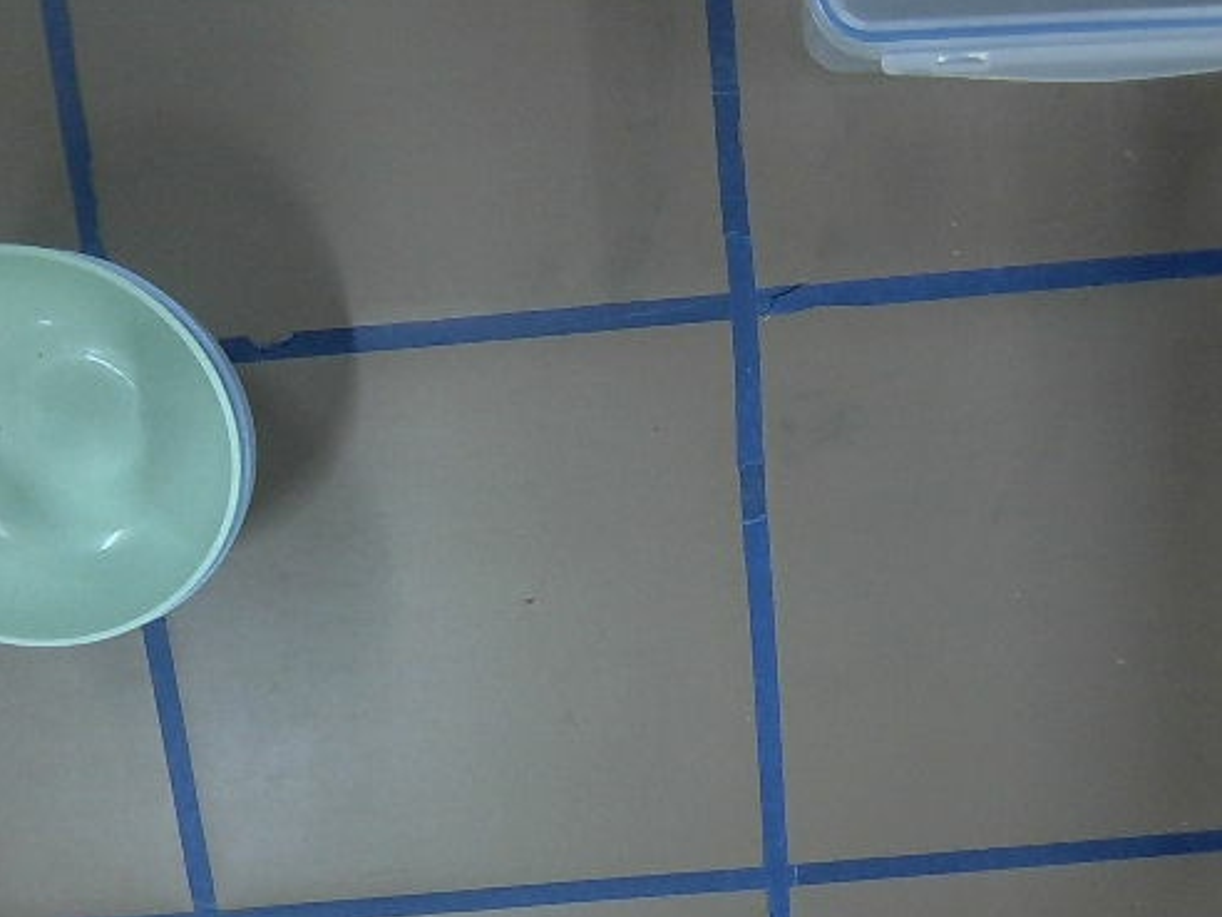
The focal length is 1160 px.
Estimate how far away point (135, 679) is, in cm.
47.6
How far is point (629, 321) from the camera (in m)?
0.45
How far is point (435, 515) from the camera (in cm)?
46.1
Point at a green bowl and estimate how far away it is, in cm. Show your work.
Pixel: (23, 443)
Edges: (45, 249), (45, 647)
Apparent size = 647 - 249 = 398 px
Real size ≈ 13.6 cm
Distance = focal length · real size / apparent size = 1160 · 13.6 / 398 = 39.6 cm
